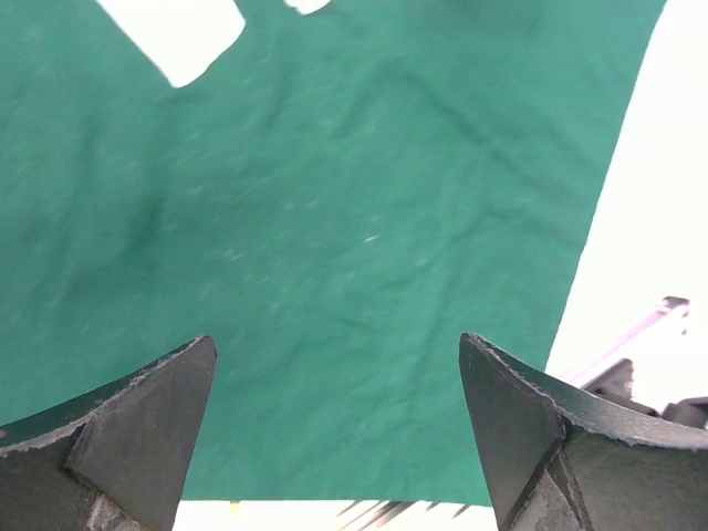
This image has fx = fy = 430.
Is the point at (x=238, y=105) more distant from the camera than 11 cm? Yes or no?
Yes.

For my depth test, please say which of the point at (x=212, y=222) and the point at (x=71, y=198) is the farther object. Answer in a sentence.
Of the point at (x=212, y=222) and the point at (x=71, y=198), the camera is farther from the point at (x=212, y=222).

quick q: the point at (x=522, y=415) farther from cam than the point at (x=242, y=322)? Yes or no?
No.

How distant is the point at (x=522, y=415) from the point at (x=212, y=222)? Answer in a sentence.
The segment joining the point at (x=212, y=222) and the point at (x=522, y=415) has a length of 18.9 cm.

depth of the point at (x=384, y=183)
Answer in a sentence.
In this image, the depth of the point at (x=384, y=183) is roughly 29.5 cm.

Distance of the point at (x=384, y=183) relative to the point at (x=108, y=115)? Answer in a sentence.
The actual distance between the point at (x=108, y=115) and the point at (x=384, y=183) is close to 16.5 cm.

